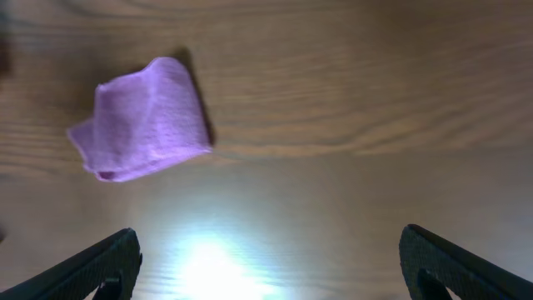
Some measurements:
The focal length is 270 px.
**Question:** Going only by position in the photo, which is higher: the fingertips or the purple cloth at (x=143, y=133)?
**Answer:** The purple cloth at (x=143, y=133)

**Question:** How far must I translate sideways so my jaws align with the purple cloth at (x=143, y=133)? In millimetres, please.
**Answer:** Left by 144 millimetres

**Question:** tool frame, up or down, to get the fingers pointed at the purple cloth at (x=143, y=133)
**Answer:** Down

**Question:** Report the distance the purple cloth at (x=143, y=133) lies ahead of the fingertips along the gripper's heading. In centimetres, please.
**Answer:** 22.5 centimetres

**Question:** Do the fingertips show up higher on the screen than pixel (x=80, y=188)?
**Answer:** No

